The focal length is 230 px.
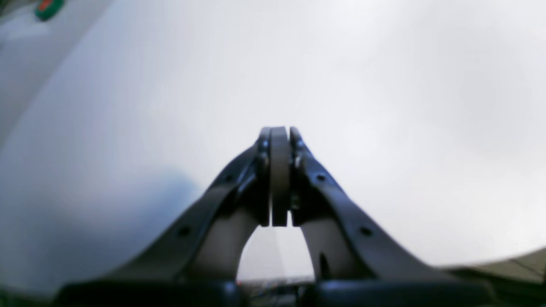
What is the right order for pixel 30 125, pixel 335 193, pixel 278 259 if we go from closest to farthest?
1. pixel 335 193
2. pixel 278 259
3. pixel 30 125

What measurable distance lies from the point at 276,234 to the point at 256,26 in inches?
9.53

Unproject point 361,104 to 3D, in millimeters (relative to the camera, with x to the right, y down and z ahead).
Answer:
(86, -53, 238)

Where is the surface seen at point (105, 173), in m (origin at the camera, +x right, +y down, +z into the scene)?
(-0.191, 0.019, 0.255)

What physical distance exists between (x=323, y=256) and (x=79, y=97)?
0.360 m

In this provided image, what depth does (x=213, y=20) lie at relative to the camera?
0.970 feet

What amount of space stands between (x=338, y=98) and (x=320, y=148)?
57 mm

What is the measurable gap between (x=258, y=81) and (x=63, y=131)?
250mm

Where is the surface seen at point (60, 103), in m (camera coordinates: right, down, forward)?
(-0.281, -0.068, 0.296)

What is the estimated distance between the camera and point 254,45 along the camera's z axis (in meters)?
0.274

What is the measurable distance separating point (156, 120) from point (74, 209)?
0.426 ft

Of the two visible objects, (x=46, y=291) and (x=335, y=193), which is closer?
(x=335, y=193)

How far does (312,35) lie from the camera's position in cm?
26.5

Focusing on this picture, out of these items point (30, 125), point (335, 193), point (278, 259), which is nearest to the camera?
point (335, 193)

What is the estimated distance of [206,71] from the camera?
27.3 cm

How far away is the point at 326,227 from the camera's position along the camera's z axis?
0.246 ft

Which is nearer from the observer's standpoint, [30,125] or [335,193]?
[335,193]

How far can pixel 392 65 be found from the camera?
0.245 meters

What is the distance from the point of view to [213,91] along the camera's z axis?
264 mm

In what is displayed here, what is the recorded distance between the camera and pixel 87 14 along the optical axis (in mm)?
332

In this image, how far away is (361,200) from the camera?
21.6 cm

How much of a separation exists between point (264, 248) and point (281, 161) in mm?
136
